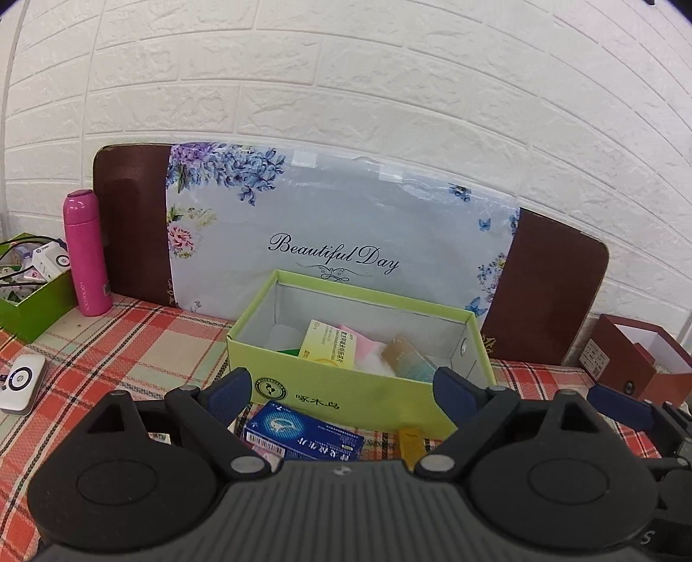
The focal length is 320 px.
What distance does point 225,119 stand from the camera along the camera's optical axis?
36.4 cm

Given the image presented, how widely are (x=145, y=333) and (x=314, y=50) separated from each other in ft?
1.459

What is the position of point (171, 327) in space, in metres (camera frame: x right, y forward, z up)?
(-0.248, 0.422, -0.051)

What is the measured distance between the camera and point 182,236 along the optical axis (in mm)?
412

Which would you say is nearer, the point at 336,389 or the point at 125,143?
the point at 336,389

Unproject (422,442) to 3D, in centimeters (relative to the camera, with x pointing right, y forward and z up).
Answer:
(8.6, 30.6, -15.8)

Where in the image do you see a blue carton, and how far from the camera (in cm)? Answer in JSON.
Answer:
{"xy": [303, 437], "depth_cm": 28.7}

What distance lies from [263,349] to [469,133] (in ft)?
1.184

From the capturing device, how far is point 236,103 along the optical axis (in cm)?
35.4

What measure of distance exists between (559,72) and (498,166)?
0.192 m

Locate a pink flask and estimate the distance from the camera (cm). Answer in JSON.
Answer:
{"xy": [87, 255], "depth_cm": 37.0}

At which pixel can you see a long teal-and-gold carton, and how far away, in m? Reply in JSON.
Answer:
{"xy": [411, 365], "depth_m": 0.387}

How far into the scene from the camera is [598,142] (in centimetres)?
33.3

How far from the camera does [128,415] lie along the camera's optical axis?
72 millimetres

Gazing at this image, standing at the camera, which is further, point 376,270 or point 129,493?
point 376,270

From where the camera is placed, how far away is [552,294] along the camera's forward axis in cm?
43.1

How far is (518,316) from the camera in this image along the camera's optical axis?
1.484ft

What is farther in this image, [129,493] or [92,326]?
[92,326]

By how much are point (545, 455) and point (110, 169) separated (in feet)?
1.861

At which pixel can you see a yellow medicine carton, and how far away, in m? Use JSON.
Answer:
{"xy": [329, 348], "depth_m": 0.388}

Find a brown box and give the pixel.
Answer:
[636,368]

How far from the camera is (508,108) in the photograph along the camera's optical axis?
1.100 ft

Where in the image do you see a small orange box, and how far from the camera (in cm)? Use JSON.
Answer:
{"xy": [411, 443], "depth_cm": 30.2}
